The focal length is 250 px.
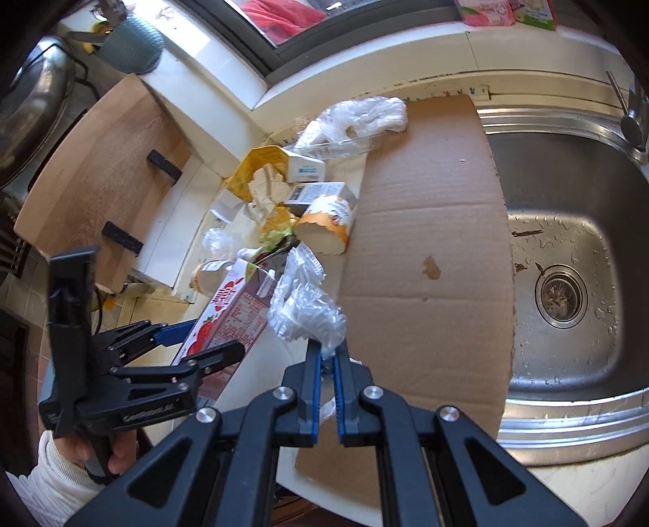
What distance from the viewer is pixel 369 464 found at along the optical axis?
0.16 meters

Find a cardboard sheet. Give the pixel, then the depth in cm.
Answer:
(426, 264), 20.6 cm

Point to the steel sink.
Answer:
(568, 194)

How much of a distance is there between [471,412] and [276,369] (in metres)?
0.20

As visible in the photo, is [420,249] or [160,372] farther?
[420,249]

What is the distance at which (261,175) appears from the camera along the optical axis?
34.7 centimetres

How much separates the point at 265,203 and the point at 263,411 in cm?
33.5

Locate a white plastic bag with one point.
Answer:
(360, 113)

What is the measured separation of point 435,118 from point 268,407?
37.7cm

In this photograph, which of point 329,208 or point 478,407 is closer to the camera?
point 478,407

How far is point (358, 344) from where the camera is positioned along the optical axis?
211 mm

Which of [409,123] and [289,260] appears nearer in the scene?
[289,260]

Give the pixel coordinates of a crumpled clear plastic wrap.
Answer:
(304, 312)

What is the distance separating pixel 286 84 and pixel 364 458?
0.60 m

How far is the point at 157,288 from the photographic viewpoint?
44.3 cm

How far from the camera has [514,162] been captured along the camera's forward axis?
0.26 metres

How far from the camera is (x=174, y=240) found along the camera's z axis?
0.41m

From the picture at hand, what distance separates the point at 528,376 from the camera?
0.26m

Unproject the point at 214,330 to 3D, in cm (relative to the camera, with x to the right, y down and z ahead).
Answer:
(-9.4, 4.5, 19.4)

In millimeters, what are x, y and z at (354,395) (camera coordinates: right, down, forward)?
(9, 38, 74)

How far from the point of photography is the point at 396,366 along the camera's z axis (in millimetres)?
184

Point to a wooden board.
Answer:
(93,194)
